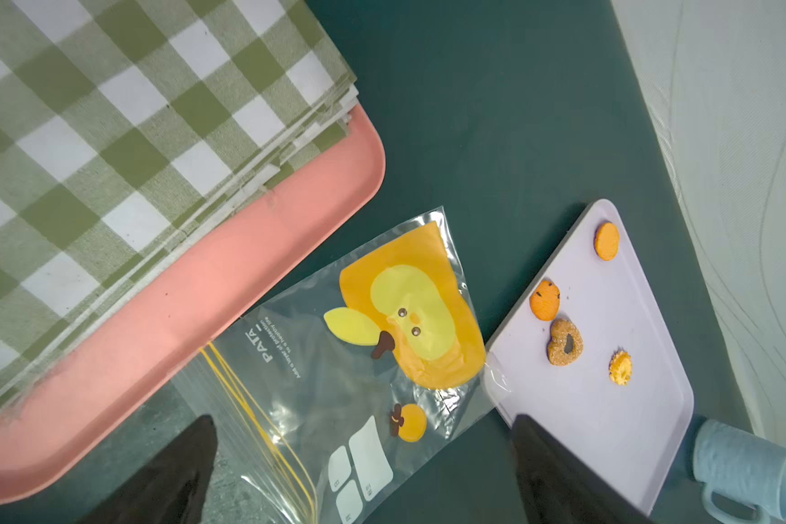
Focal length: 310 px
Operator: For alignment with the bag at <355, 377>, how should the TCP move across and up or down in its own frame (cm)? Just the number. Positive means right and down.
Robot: -0.5, 9.6
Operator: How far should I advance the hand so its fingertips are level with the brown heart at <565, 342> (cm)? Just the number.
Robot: 20.1
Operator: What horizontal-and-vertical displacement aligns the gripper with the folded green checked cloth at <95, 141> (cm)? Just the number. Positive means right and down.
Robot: -13.7, -6.9
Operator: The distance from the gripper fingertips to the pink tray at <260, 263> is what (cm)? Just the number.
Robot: 14.0
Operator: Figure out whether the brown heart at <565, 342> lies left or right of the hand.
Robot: right
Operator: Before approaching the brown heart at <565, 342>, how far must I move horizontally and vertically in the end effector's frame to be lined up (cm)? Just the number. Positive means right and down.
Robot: 22.5, 13.7
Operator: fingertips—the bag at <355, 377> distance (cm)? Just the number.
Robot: 15.0
